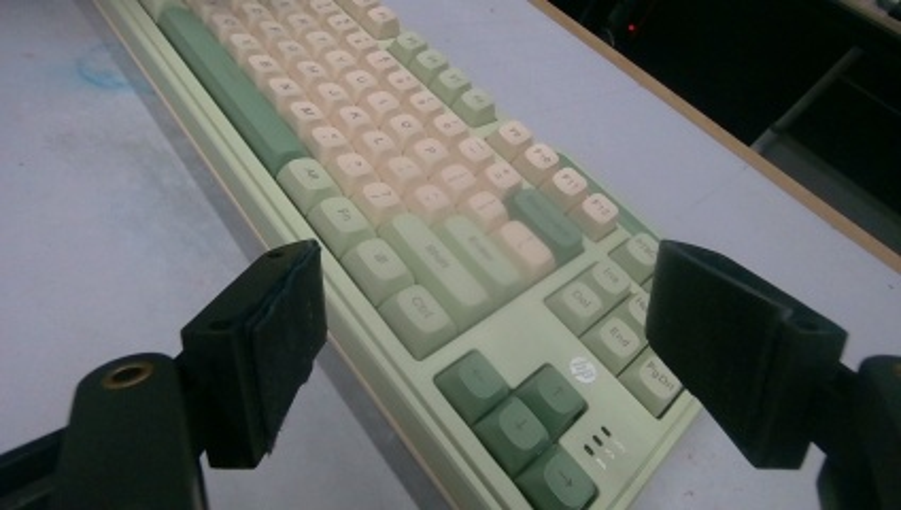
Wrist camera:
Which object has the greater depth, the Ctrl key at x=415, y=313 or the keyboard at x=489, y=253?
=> The keyboard
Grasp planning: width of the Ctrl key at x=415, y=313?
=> Roughly 1.7 cm
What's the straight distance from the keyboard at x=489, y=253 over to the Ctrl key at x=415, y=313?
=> Roughly 4.2 cm
